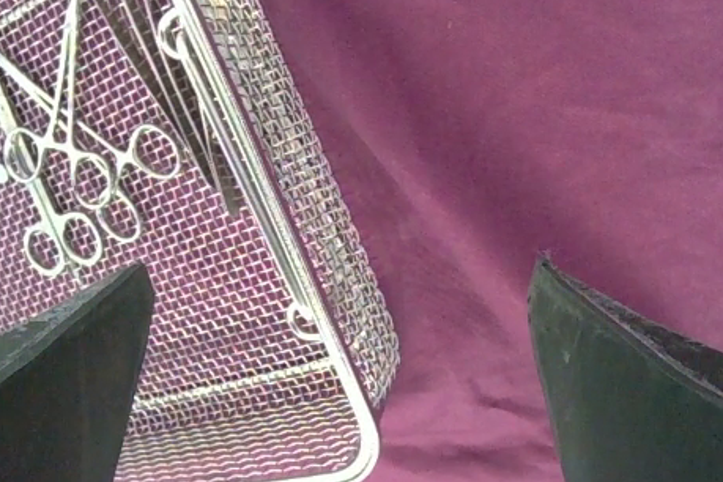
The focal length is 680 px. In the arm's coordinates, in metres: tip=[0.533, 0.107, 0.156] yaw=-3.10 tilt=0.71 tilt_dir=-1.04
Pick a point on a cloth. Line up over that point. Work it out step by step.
Cloth: pixel (641, 35)
Going straight down, the gripper lands at: (466, 160)
Offset right in the picture ≈ 0.059 m
Offset up in the picture ≈ 0.050 m
Picture right, in the arm's axes = (cos(yaw), sin(yaw)) = (cos(-3.10), sin(-3.10)) = (-0.999, -0.042)
Picture up, in the arm's axes = (-sin(yaw), cos(yaw)) = (0.042, -0.999)
Move = offset right × picture right + offset up × picture up = 0.059 × (-0.999, -0.042) + 0.050 × (0.042, -0.999) = (-0.057, -0.052) m
New position = tip + move = (0.533, 0.107) + (-0.057, -0.052) = (0.476, 0.055) m
Distance to move = √((-0.057)² + (-0.052)²) = 0.077 m
Already lined up (within 0.02 m)? 0.077 ≥ 0.02, so no
